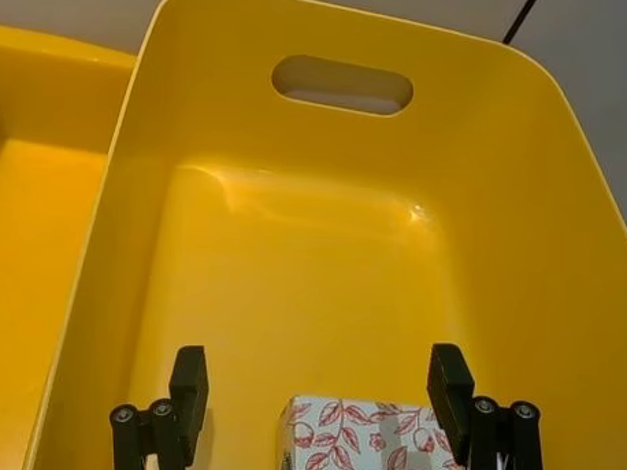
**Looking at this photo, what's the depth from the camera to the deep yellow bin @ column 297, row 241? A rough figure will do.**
Somewhere near 13 inches.

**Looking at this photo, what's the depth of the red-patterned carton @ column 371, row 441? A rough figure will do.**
Somewhere near 9 inches.

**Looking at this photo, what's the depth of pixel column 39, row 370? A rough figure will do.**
Somewhere near 10 inches.

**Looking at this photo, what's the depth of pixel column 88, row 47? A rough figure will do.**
Somewhere near 11 inches.

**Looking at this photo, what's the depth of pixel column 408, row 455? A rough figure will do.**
Somewhere near 9 inches.

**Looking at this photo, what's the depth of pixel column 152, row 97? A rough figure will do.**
Somewhere near 10 inches.

